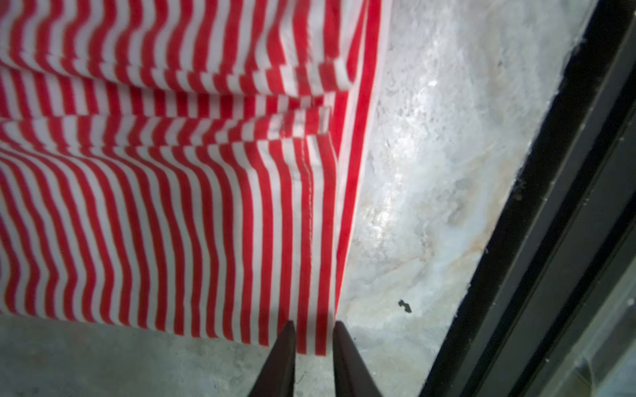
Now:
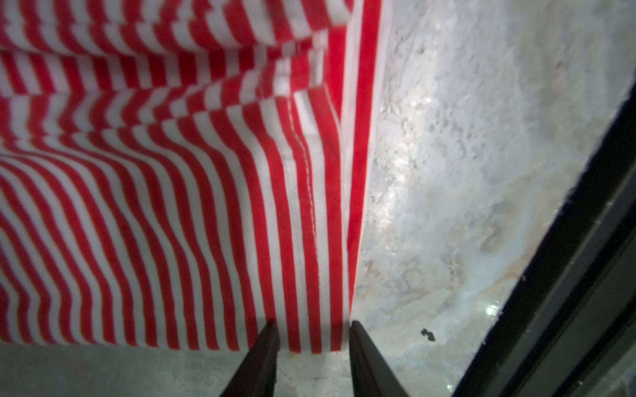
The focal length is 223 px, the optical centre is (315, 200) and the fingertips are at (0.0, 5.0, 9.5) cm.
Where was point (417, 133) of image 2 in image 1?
[389, 116]
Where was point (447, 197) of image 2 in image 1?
[416, 172]
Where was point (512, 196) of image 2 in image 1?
[471, 174]
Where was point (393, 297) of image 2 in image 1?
[372, 267]
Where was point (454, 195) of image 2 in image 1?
[422, 171]
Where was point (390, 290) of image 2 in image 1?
[369, 260]
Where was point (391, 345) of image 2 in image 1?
[371, 316]
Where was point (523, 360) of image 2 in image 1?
[492, 334]
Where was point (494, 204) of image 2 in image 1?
[456, 181]
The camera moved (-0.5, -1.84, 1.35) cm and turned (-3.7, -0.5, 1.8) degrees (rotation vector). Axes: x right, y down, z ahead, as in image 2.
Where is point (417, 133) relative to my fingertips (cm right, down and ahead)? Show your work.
Match in image 1: (389, 116)
Lens distortion: small
With the camera's turn undone = (389, 116) rotated by (3.7, 0.5, -1.8) degrees = (390, 96)
Shift in y = 96 - 133 = -37 px
Pixels from centre = 96 - 200 = -104 px
Depth = (focal length × move down - pixels from centre × move ahead) / shift = (223 × (-1.84) - (-104) × 1.35) / (-37) = (-410.32 - (-140.4)) / (-37) = -269.92 / (-37) = 7.3 cm
Right of the camera = (x - centre x) × depth / focal length = (417 - 315) × 7.3 / 223 = 3.3 cm
Down from the camera = (y - centre y) × depth / focal length = (133 - 200) × 7.3 / 223 = -2.2 cm
Offset = (right, down, depth) - fingertips = (3.3, -2.2, 7.3) - (0.0, 5.0, 9.5) = (3.3, -7.2, -2.2) cm
Between the fingers? no
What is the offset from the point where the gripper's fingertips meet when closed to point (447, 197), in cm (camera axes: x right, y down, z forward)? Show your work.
Match in image 1: (416, 172)
Lens distortion: small
With the camera's turn undone = (416, 172) rotated by (3.7, 0.5, -1.8) degrees = (418, 154)
Shift in y = 154 - 197 = -43 px
Pixels from centre = 154 - 200 = -46 px
Depth = (focal length × move down - pixels from centre × move ahead) / shift = (223 × (-1.84) - (-46) × 1.35) / (-43) = (-410.32 - (-62.1)) / (-43) = -348.22 / (-43) = 8.1 cm
Right of the camera = (x - centre x) × depth / focal length = (447 - 315) × 8.1 / 223 = 4.8 cm
Down from the camera = (y - centre y) × depth / focal length = (197 - 200) × 8.1 / 223 = -0.1 cm
Offset = (right, down, depth) - fingertips = (4.8, -0.1, 8.1) - (0.0, 5.0, 9.5) = (4.8, -5.1, -1.4) cm
Between the fingers? no
